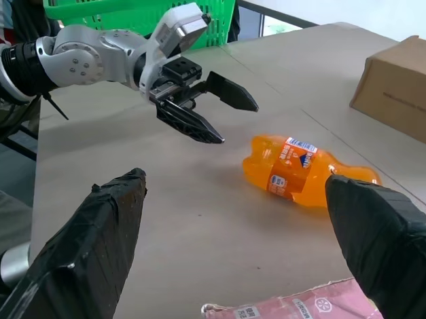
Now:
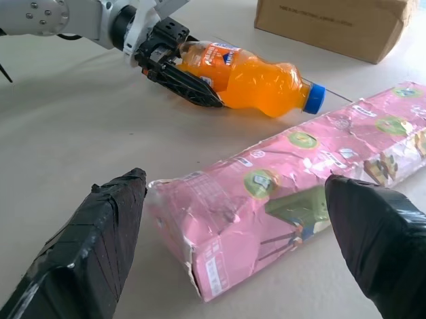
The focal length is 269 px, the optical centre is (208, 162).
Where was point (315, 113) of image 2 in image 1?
hidden
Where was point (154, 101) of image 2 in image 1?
[228, 179]
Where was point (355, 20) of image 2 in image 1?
out of view
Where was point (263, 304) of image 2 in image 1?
out of view
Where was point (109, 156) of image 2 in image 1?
[173, 235]
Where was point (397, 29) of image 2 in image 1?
out of view
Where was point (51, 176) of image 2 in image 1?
hidden
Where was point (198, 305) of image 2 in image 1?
out of view
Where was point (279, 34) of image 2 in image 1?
[377, 118]
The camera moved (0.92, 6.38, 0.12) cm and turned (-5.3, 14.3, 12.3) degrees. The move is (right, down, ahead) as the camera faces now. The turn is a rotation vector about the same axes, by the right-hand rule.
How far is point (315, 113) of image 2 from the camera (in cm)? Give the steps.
Match in image 1: hidden, so can't triangulate
Depth: about 27.3 cm
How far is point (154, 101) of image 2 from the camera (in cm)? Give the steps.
Match in image 1: (228, 179)
Lens distortion: small
Without the rotation = (228, 179) rotated by (5.3, -14.3, -12.3) degrees = (161, 157)
Shift in y = 157 - 101 = 56 px
Pixels from centre = 157 - 162 = -5 px
Depth = (focal length * move down - pixels from centre * move ahead) / shift = (269 * 6.38 - (-5) * 0.12) / 56 = (1716.22 - (-0.6)) / 56 = 1716.82 / 56 = 30.7 cm
